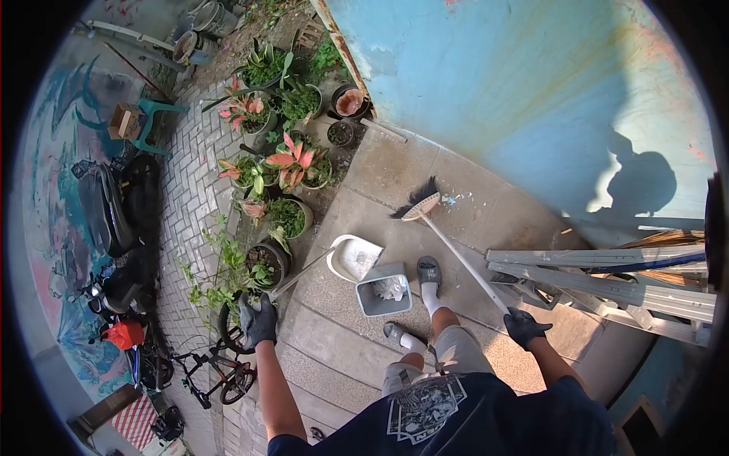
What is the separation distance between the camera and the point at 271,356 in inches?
18.55

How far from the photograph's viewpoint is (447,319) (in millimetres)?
805

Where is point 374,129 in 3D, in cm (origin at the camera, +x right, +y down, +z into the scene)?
(4.6, -55.5, 119.6)

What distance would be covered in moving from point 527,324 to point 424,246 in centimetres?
77.3

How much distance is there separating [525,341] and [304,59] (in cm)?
190.6

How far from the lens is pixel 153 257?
172.9cm

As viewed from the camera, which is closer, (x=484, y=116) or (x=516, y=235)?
(x=484, y=116)

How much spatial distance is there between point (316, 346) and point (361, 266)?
0.682 metres

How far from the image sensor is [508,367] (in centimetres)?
122.7

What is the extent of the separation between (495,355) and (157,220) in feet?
10.563

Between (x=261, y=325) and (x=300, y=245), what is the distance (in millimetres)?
978

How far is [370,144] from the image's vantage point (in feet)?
3.983

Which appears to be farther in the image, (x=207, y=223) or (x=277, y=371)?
(x=207, y=223)

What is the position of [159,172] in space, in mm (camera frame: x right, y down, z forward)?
(-2164, -606, 1653)

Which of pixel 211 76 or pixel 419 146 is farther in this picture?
pixel 211 76

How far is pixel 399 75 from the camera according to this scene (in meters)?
0.601

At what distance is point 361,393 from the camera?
1455mm

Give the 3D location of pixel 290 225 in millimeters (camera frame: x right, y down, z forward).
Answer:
(-426, -31, 1255)

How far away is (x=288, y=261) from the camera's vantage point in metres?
1.435

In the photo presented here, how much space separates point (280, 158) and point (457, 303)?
4.077 ft

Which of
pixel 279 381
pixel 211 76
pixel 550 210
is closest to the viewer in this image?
pixel 279 381

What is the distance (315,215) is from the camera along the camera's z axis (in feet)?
4.741

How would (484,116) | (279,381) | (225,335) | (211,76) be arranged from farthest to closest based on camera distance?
1. (211,76)
2. (225,335)
3. (484,116)
4. (279,381)
